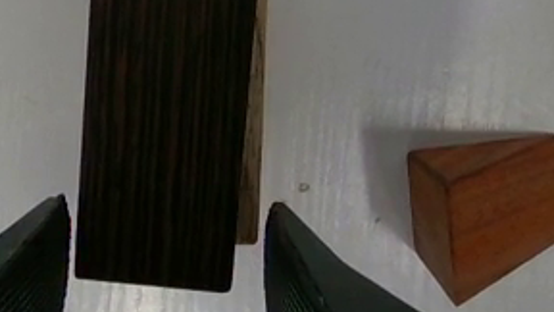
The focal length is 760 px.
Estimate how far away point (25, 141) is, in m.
0.214
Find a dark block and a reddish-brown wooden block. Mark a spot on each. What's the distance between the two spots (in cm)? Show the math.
Dark block: at (168, 74), depth ≈ 13.3 cm
Reddish-brown wooden block: at (485, 199), depth ≈ 17.8 cm
Offset across the image ≈ 7.8 cm
Depth offset = 17.8 − 13.3 = 4.5 cm
Distance = √(offset across the image² + depth offset²) = √(7.8² + 4.5²) = 9.0 cm
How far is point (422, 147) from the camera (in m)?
0.208
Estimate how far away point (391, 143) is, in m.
0.208
